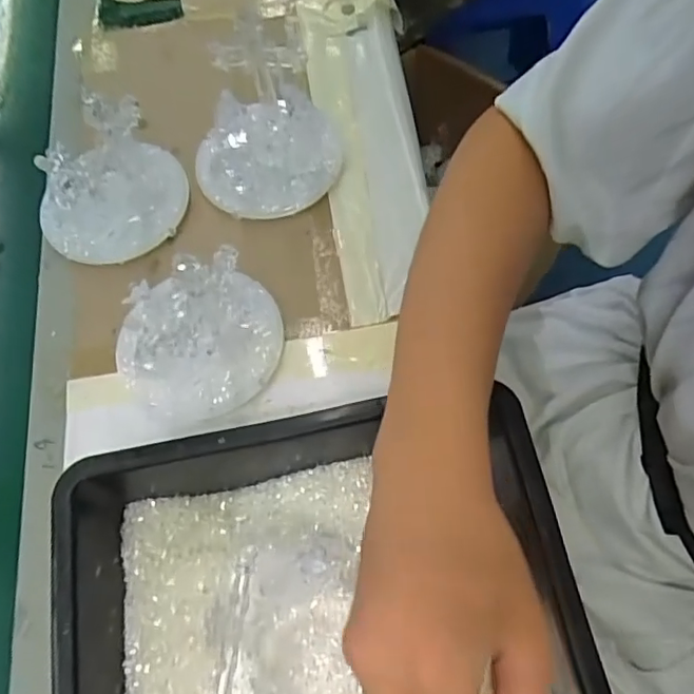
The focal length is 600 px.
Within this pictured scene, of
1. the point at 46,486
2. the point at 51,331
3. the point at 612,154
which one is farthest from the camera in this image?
the point at 51,331

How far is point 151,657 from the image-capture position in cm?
35.5

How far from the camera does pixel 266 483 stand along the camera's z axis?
405 millimetres

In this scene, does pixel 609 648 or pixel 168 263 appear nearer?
pixel 609 648

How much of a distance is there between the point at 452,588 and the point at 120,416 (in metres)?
0.312

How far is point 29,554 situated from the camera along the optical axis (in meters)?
0.420

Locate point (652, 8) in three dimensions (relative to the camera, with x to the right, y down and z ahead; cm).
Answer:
(14.0, -15.4, 28.6)

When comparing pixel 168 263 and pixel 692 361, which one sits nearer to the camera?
pixel 692 361

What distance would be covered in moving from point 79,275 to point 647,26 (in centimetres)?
44.4

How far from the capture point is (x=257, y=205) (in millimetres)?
529

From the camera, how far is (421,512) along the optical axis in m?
0.265

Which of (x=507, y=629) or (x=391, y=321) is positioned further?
(x=391, y=321)

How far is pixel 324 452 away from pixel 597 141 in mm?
243

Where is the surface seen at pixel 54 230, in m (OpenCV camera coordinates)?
(-0.251, -0.098, 0.518)

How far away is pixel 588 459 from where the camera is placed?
1.510ft

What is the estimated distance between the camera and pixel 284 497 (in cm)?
40.0

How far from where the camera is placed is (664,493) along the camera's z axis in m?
0.418

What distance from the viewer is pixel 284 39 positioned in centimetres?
65.1

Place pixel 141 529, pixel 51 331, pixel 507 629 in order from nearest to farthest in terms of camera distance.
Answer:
pixel 507 629
pixel 141 529
pixel 51 331

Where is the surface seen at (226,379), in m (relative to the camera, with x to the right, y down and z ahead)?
(-0.092, 0.026, 0.455)

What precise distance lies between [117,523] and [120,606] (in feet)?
0.170

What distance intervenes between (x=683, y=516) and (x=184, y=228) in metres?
0.454

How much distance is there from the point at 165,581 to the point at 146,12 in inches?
23.69
